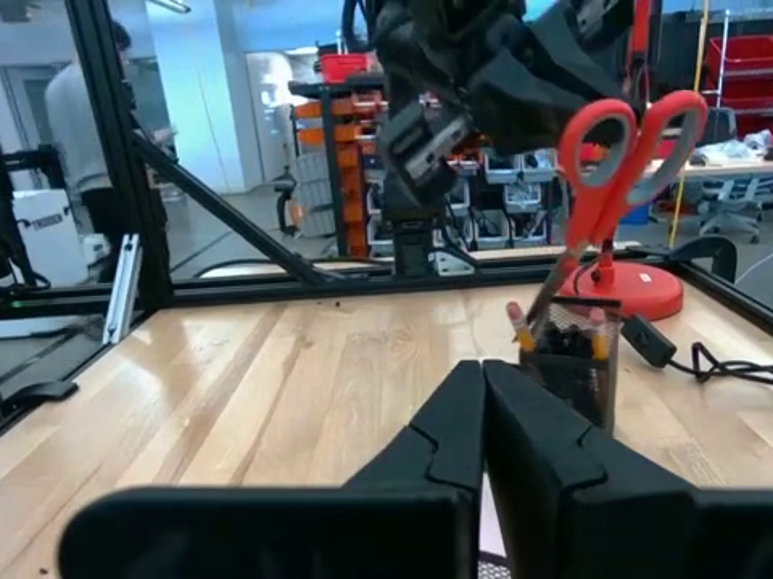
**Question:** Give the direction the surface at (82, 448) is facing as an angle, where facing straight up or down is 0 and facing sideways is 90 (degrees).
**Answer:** about 0°

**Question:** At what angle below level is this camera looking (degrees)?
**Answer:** about 21°

